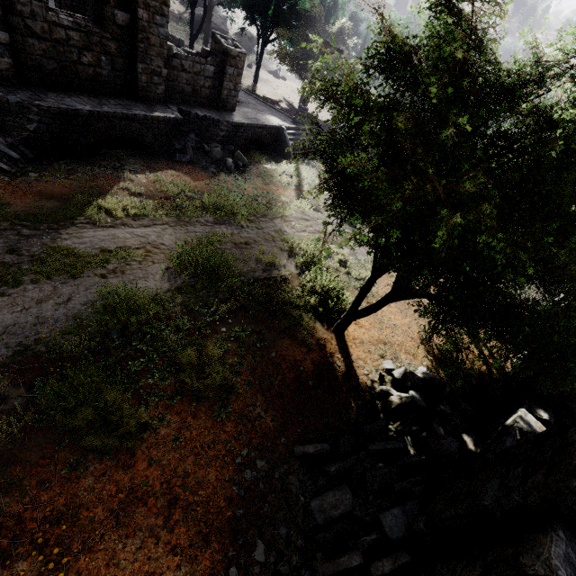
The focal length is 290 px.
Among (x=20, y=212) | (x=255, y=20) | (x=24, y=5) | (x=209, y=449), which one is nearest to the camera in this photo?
(x=209, y=449)

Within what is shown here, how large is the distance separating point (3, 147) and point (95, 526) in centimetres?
1025

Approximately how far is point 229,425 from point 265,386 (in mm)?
1101

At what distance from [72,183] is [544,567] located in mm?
12470

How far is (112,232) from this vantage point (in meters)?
7.85

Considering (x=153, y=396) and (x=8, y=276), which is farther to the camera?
(x=8, y=276)

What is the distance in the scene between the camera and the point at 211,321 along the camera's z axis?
22.9ft

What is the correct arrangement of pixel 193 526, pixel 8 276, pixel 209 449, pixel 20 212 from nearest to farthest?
pixel 193 526
pixel 209 449
pixel 8 276
pixel 20 212

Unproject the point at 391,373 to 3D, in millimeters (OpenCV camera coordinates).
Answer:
(2775, 2270, 7688)

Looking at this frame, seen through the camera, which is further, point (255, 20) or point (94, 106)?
point (255, 20)

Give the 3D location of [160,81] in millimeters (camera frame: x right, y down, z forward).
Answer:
(-5527, -8965, 12500)

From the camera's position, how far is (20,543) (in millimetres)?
3432

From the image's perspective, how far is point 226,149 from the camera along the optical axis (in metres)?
15.1

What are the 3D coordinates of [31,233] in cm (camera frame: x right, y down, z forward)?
(-606, -129, 681)

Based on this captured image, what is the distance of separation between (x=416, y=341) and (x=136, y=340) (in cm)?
817

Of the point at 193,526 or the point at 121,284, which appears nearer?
the point at 193,526

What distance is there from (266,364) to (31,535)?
4271 millimetres

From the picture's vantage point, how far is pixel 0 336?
16.2ft

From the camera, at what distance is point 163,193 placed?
10.6 m

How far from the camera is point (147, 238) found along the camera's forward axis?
825cm

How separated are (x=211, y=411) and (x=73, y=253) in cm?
500

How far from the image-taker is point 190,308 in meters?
7.01

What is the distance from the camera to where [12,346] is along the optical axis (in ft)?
16.2
